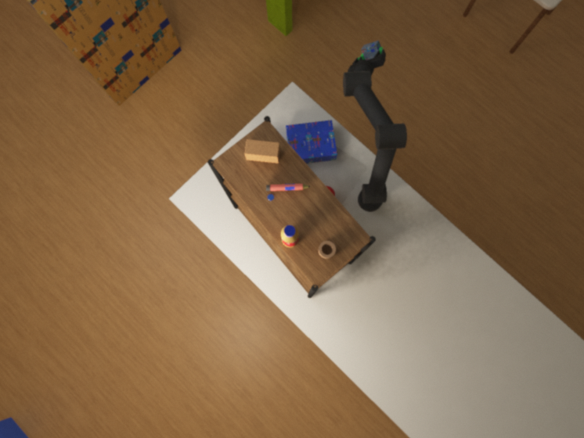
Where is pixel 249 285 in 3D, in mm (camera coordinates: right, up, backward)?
(-243, -382, -2634)

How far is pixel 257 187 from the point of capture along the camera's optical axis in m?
1.365

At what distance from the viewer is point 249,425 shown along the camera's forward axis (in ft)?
8.139

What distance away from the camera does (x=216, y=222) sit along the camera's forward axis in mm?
1943

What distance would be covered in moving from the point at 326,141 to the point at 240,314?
1.176 metres

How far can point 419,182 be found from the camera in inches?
108.12

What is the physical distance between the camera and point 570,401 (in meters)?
1.779

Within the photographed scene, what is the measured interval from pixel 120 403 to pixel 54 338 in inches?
20.61

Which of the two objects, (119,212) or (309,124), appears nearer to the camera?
(309,124)

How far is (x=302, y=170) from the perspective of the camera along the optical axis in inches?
54.07

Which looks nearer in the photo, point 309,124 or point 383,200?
point 383,200

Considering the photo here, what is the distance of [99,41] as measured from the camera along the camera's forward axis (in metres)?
2.357

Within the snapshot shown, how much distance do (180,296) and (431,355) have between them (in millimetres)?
1440

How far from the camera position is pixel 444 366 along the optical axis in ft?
5.946

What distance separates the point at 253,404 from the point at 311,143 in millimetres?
1473

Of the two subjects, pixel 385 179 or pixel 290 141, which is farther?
pixel 290 141

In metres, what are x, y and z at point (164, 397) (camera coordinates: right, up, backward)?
(-0.694, -0.975, -2.516)
